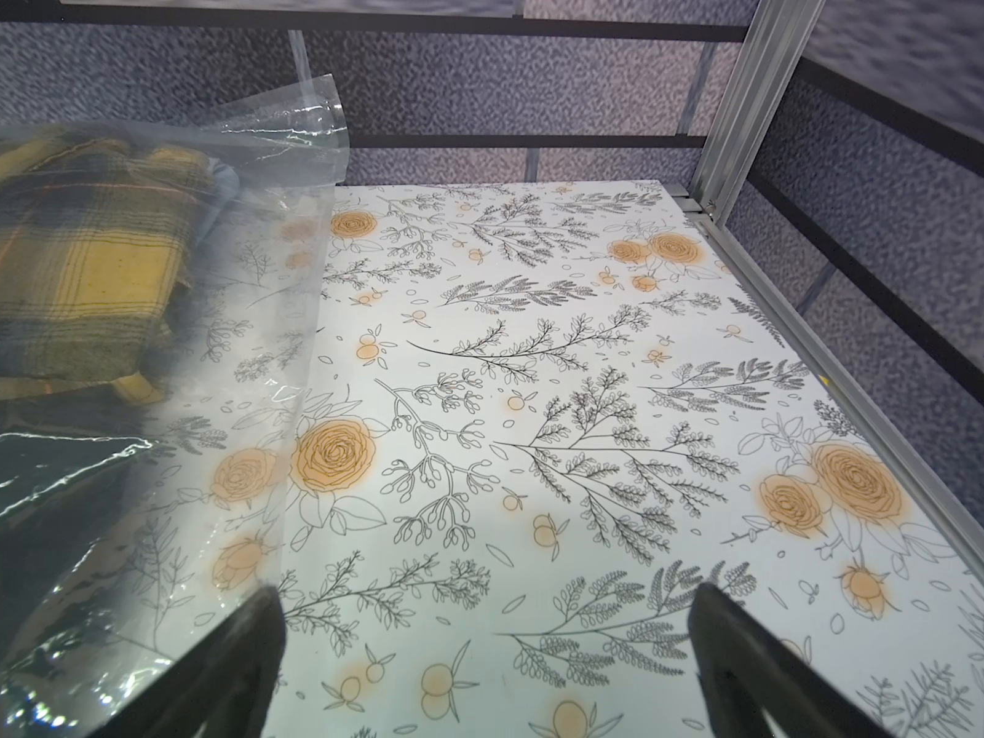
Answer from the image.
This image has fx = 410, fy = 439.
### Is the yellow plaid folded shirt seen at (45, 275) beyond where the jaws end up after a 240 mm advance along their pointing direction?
No.

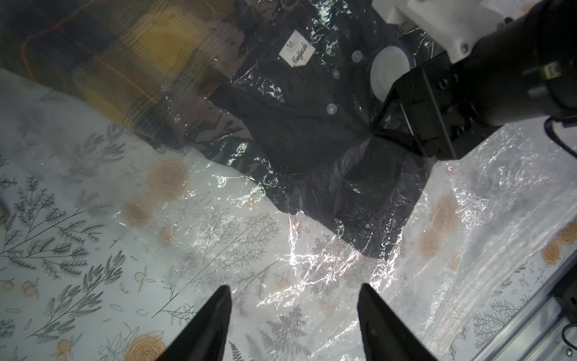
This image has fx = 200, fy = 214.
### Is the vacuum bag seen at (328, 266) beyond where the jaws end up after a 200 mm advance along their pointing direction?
No.

